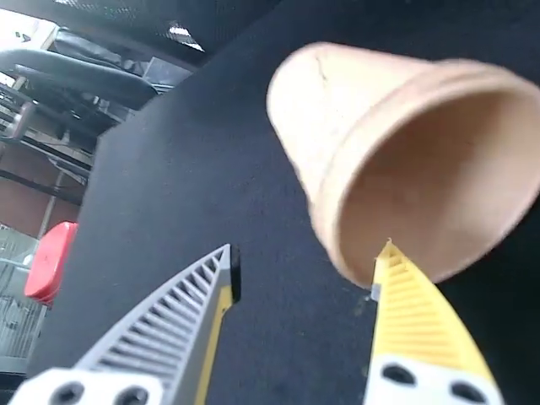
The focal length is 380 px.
pixel (126, 286) vs pixel (255, 297) farther = pixel (126, 286)
camera depth of the bare black counter at (170, 168) = 14 inches
the bare black counter at (170, 168) → pixel (261, 39) length = 5 inches
depth to pixel (453, 13) = 8 inches
more remote of pixel (261, 39) and pixel (310, 353) = pixel (261, 39)
pixel (442, 336) vs pixel (434, 207) closest = pixel (442, 336)
point-to-point distance pixel (255, 297)–pixel (453, 13) = 7 inches
3D distance between pixel (434, 207) and pixel (126, 286) = 10 inches
